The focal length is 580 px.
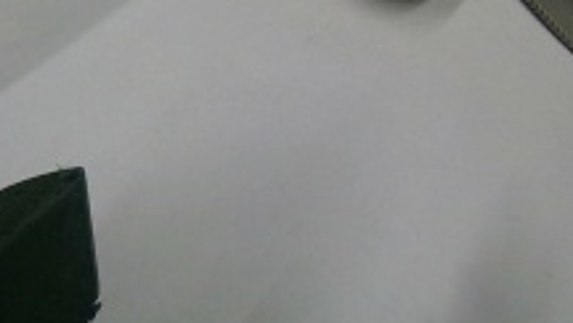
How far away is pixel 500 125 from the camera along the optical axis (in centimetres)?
17.2

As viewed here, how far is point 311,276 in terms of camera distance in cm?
14.2

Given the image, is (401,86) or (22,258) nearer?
(22,258)

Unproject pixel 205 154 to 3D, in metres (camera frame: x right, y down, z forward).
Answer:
(-0.022, -0.002, 0.163)

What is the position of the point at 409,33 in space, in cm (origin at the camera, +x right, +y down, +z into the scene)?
(4.3, -4.4, 19.6)

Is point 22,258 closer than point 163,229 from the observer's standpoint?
Yes

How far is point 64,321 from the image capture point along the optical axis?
8.4 centimetres

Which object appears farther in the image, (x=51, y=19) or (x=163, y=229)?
(x=51, y=19)

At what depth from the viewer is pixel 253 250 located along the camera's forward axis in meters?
0.146

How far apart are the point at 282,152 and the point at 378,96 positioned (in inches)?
1.46

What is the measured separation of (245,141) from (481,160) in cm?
6.9

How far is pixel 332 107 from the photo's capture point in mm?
175

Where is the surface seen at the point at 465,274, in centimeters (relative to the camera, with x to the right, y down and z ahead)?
(4.5, 2.9, 14.4)

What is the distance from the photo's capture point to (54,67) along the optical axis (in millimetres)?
181

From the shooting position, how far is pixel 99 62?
18.3 centimetres

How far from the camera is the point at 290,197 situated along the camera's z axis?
156 millimetres

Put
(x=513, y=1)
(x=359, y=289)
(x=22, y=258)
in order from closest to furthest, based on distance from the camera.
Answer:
(x=22, y=258), (x=359, y=289), (x=513, y=1)

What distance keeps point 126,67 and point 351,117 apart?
7.2cm

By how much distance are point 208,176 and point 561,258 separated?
0.096m

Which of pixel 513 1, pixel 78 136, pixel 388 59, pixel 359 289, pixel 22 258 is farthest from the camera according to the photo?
pixel 513 1

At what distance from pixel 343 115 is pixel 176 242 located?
0.062 meters

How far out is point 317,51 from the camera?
189mm

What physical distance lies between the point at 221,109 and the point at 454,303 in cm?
8.5
